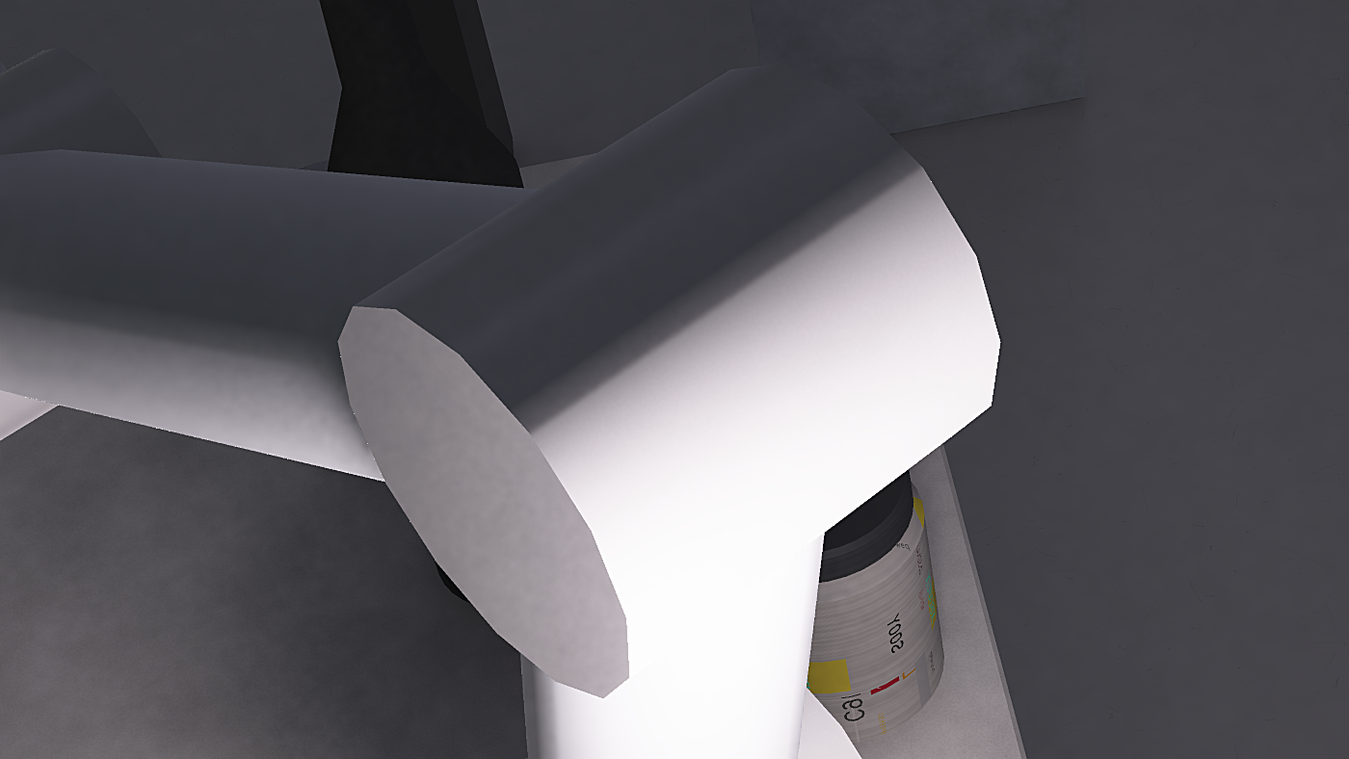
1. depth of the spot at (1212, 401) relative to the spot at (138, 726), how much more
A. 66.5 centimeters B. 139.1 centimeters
B
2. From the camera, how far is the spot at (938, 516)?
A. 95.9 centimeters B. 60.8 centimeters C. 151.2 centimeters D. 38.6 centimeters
A
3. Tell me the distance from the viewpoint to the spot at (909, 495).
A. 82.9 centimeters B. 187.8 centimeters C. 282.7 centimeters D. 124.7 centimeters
A
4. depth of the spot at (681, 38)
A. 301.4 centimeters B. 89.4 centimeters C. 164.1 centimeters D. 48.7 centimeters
A
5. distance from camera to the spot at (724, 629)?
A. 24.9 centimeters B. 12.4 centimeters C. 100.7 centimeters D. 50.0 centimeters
D
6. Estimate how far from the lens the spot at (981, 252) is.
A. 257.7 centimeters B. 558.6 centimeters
A
